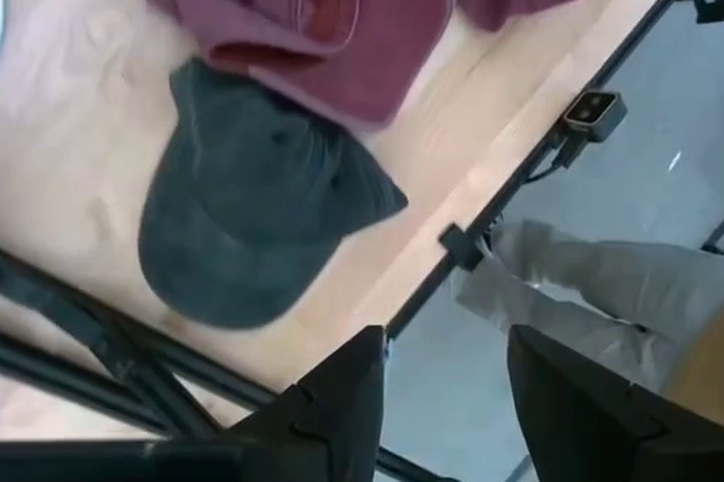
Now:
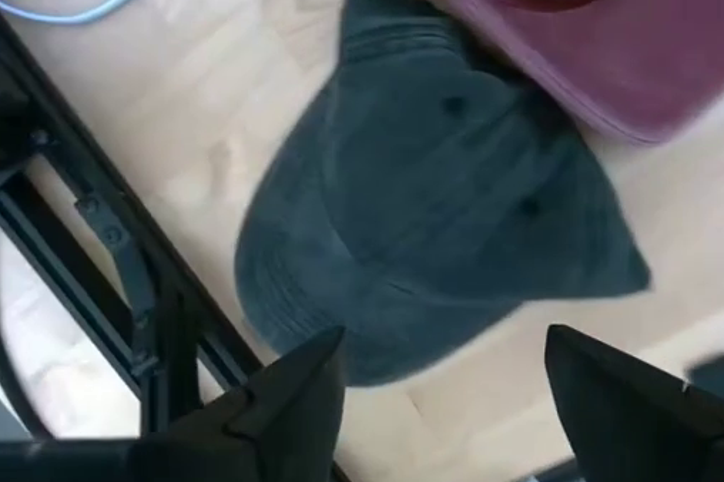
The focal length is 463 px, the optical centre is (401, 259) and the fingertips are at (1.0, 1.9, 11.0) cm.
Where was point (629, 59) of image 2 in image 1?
[358, 86]
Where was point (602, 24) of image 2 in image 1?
[338, 70]
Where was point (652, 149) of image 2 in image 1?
[383, 129]
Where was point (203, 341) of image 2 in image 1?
[149, 344]
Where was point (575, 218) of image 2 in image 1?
[361, 181]
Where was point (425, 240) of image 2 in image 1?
[288, 221]
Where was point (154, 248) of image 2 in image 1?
[74, 295]
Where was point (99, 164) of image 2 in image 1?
out of view
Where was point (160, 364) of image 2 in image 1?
[137, 365]
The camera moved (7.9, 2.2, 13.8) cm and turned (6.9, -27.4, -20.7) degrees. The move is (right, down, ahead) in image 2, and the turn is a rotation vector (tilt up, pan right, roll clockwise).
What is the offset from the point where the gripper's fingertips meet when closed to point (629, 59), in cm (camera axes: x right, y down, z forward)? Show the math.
Same point in image 1: (358, 86)
Lens distortion: small
With the camera's turn undone = (358, 86) rotated by (-6.9, 27.4, 20.7) degrees = (642, 170)
Disparity in y = 170 - 59 = 111 px
Pixels from centre = 170 - 259 = -89 px
Depth = (focal length × move down - pixels from centre × move ahead) / disparity = (463 × 2.2 - (-89) × 13.8) / 111 = (1018.6 - (-1228.2)) / 111 = 2246.8 / 111 = 20.2 cm
Right of the camera ≈ 10.1 cm
Down from the camera ≈ -8.9 cm
From the fingertips = (right, down, depth) - fingertips = (10.1, -8.9, 20.2) - (1.0, 1.9, 11.0) = (9.1, -10.8, 9.2) cm
Between the fingers? no
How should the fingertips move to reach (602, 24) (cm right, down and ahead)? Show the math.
Same point in image 1: (338, 70)
Lens distortion: small
With the camera's turn undone = (338, 70) rotated by (-6.9, 27.4, 20.7) degrees = (626, 150)
Disparity in y = 150 - 24 = 126 px
Pixels from centre = 150 - 259 = -109 px
Depth = (focal length × move down - pixels from centre × move ahead) / disparity = (463 × 2.2 - (-109) × 13.8) / 126 = (1018.6 - (-1504.2)) / 126 = 2522.8 / 126 = 20.0 cm
Right of the camera ≈ 8.8 cm
Down from the camera ≈ -10.3 cm
From the fingertips = (right, down, depth) - fingertips = (8.8, -10.3, 20.0) - (1.0, 1.9, 11.0) = (7.8, -12.2, 9.0) cm
Between the fingers? no
